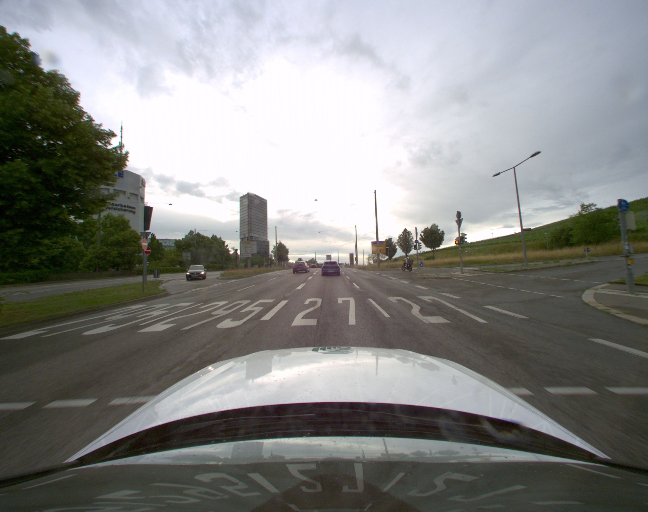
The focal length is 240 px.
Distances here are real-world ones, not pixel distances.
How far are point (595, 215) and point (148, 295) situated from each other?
43.4 m

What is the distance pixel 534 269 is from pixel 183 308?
21397 mm

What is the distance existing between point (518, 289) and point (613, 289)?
2.67 metres

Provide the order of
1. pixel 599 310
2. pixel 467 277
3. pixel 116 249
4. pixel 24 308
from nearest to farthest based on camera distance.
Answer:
pixel 599 310 → pixel 24 308 → pixel 467 277 → pixel 116 249

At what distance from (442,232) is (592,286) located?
27.4 metres

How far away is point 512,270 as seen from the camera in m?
17.2

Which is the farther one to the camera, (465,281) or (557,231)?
(557,231)

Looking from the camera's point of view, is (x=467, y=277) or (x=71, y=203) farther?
(x=467, y=277)

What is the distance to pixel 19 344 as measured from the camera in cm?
530

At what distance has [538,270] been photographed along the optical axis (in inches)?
644

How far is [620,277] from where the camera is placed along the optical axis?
1054cm

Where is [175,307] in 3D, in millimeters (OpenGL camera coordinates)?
(-5554, -1899, -8811)

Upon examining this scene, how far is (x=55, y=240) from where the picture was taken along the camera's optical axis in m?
9.11

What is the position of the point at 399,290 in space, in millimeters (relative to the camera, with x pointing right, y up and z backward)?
(3266, -1644, -11118)

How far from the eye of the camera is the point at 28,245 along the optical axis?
8700mm

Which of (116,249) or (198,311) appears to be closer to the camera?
(198,311)

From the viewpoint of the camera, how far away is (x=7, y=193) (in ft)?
23.2

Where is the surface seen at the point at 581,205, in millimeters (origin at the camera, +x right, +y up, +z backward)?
(31077, 5995, -29791)

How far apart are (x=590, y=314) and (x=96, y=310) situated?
14.9m

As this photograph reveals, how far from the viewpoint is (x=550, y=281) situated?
459 inches

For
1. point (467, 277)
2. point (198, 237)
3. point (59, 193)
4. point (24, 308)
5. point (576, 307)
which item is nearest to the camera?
point (576, 307)

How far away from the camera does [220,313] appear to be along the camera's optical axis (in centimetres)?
739

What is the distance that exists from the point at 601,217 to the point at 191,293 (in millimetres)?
42540
